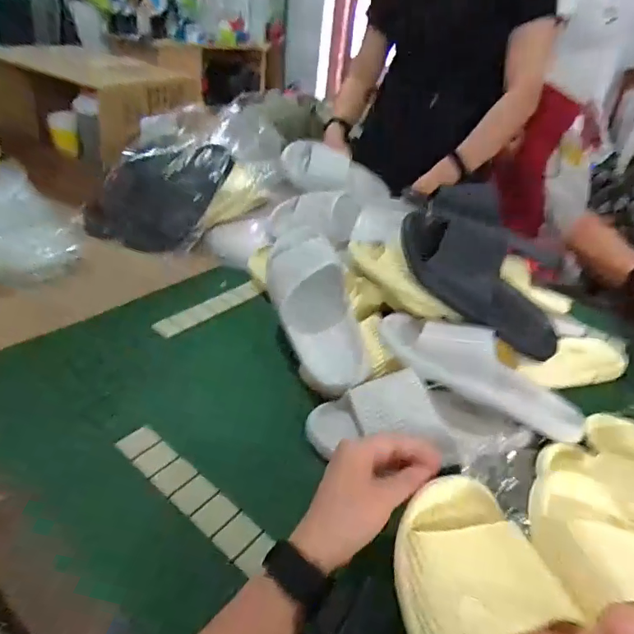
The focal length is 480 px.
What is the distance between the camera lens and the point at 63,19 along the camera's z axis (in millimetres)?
2212

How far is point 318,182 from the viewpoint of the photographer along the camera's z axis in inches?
38.72

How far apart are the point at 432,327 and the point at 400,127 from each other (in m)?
0.773

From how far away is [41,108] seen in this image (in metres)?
1.217

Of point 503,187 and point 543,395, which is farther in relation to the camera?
point 503,187

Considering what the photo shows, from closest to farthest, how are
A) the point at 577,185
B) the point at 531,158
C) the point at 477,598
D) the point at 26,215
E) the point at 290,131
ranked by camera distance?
the point at 477,598 < the point at 26,215 < the point at 290,131 < the point at 531,158 < the point at 577,185

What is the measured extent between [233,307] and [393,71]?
29.35 inches

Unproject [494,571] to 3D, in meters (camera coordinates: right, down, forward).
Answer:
(0.124, 0.178, 0.334)

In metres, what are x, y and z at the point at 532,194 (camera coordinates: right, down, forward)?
(0.821, -0.467, 1.815)

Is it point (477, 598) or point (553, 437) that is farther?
point (553, 437)

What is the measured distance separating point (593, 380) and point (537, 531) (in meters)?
0.405

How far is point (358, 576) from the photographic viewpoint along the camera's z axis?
361 millimetres

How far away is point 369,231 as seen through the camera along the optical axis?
1.050m

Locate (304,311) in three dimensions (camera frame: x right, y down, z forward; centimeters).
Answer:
(-1.6, -0.8, 62.6)

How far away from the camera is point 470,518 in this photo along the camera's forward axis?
1.265ft

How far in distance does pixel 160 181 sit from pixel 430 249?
51.4 cm

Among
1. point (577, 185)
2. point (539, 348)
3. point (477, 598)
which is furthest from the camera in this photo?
point (577, 185)

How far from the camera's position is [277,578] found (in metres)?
0.343

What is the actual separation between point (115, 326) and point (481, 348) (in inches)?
19.23

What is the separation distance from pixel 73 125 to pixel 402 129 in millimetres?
821

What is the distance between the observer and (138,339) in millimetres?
664

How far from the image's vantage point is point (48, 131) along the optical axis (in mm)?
1189

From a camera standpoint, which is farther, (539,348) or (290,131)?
(290,131)
